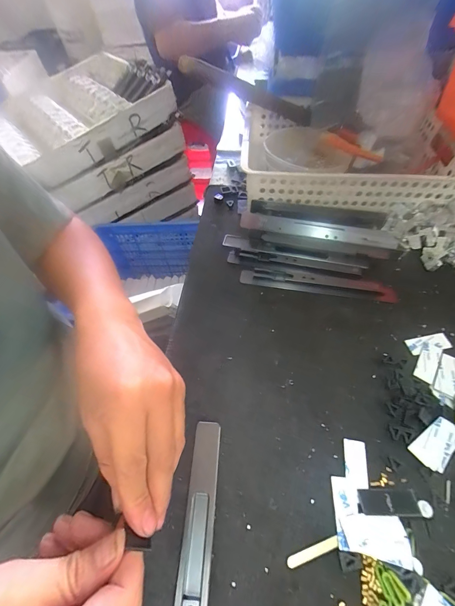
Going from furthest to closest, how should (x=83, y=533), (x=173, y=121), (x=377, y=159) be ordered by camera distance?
(x=173, y=121) → (x=377, y=159) → (x=83, y=533)

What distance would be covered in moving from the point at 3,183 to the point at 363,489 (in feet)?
1.389

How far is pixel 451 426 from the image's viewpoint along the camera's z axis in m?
0.260

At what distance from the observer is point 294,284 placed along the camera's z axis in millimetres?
362

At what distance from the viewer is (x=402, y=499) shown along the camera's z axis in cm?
23.4

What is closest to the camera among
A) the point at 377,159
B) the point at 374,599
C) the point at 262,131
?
the point at 374,599

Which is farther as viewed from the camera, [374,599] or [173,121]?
[173,121]

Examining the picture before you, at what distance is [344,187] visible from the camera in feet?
1.264

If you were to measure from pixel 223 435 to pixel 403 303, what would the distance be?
286 millimetres

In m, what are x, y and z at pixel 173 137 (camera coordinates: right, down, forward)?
(-0.184, -0.562, 0.886)

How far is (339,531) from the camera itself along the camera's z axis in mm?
223

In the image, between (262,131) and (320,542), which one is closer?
(320,542)

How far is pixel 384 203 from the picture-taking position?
405mm

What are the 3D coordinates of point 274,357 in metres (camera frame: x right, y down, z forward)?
(0.056, 0.065, 0.314)

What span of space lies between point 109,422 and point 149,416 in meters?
0.025

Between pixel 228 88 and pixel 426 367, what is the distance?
887 millimetres

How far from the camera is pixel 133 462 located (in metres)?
0.172

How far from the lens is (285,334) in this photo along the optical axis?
329mm

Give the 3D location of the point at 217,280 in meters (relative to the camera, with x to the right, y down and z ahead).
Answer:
(-0.014, -0.033, 0.377)

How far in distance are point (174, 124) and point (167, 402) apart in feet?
3.061

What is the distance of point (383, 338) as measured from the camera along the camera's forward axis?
12.76 inches

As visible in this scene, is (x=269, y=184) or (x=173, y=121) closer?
(x=269, y=184)

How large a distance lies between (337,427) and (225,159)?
1.632 feet
